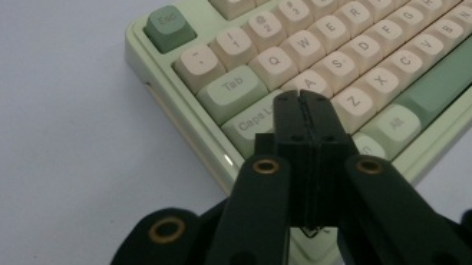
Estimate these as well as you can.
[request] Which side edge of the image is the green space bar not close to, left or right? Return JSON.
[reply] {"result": "left"}
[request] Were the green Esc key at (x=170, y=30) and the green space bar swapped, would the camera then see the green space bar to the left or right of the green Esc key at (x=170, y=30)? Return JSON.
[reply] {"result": "left"}
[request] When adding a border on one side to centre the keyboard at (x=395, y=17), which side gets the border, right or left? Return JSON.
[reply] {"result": "right"}
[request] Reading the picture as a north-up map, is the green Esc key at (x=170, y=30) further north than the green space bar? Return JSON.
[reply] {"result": "yes"}
